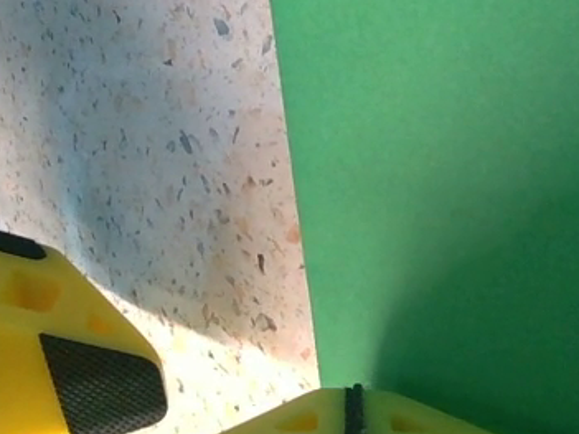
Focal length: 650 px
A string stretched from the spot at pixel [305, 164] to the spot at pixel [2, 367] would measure three inches.
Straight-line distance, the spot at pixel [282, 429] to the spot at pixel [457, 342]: one inch.
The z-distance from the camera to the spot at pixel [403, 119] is three inches.
